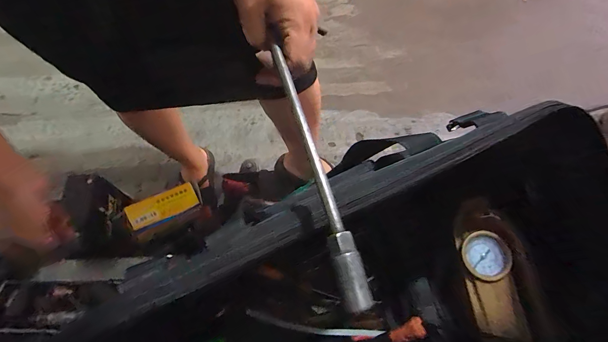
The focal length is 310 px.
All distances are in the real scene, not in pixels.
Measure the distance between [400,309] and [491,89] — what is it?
106.8 centimetres

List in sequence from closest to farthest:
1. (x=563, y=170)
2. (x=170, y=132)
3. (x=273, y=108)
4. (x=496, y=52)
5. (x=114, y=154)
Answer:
(x=563, y=170) → (x=273, y=108) → (x=170, y=132) → (x=114, y=154) → (x=496, y=52)

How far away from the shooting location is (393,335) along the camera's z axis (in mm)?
405

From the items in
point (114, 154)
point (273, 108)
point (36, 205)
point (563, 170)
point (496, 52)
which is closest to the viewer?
point (563, 170)

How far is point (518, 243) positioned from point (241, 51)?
1.811 feet

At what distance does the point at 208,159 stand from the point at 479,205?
759mm

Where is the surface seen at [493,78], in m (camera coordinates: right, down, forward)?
(0.727, -0.356, 1.195)

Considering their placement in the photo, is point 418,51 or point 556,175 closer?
point 556,175

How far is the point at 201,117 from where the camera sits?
104.2 centimetres

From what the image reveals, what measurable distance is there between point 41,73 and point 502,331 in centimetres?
149.6

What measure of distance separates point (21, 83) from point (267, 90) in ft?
3.312

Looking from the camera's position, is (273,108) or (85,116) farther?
(85,116)

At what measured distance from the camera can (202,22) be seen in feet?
1.956

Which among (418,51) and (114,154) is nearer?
(114,154)

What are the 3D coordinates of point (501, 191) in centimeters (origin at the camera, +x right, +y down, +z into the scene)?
(23.0, 2.4, 36.3)

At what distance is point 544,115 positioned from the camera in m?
0.293

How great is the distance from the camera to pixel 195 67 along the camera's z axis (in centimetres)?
62.6

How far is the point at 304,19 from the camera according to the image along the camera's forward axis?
26.6 cm

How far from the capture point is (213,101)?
0.650m

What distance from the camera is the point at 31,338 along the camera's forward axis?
588 mm

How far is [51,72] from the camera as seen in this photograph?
113.0cm

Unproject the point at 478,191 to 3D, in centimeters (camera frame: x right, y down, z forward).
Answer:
(21.3, 2.6, 38.1)

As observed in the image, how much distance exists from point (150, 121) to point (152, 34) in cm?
19.0
